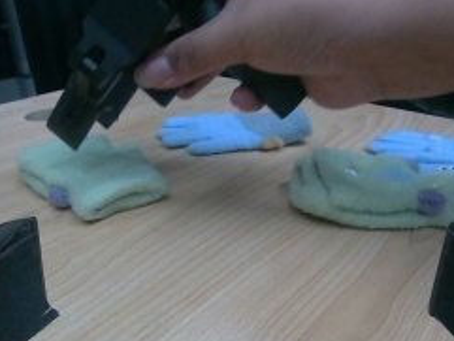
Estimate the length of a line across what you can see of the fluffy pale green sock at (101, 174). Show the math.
Physical size ≈ 8.1 cm
Edges: (35, 190), (150, 164)
Size in the image = sqrt((150 - 35)^2 + (190 - 164)^2) = 118 px
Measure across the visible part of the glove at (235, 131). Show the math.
Physical size ≈ 13.0 cm
Edges: (159, 136), (309, 127)
Size in the image = sqrt((309 - 159)^2 + (136 - 127)^2) = 150 px
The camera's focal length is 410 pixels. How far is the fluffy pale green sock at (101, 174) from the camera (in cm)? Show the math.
Depth = focal length * physical size / size in the image = 410 * 8.1 / 118 = 28.1 cm
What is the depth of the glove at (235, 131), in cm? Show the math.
Depth = focal length * physical size / size in the image = 410 * 13.0 / 150 = 35.5 cm
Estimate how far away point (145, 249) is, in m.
0.227
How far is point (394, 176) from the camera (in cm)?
24.3
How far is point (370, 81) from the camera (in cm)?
19.1
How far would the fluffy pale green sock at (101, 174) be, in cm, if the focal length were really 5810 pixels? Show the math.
Depth = focal length * physical size / size in the image = 5810 * 8.1 / 118 = 398.8 cm
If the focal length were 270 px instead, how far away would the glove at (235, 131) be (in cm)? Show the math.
Depth = focal length * physical size / size in the image = 270 * 13.0 / 150 = 23.4 cm
